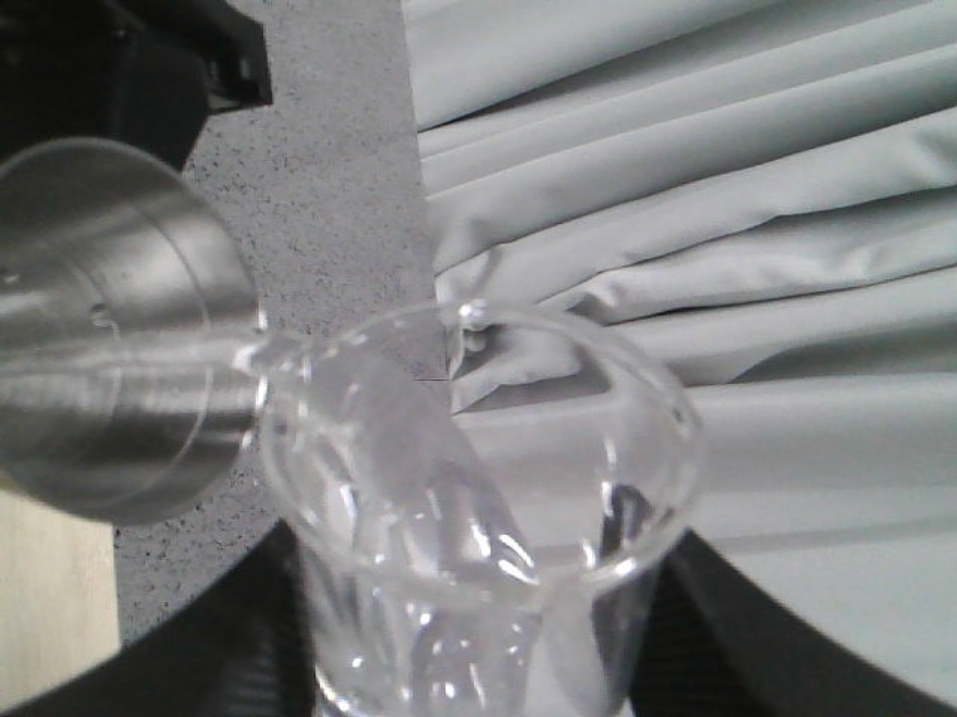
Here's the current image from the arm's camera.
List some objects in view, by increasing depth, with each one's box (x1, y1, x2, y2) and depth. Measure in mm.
- silver metal cup: [0, 139, 263, 523]; 97 mm
- gray curtain: [405, 0, 957, 704]; 472 mm

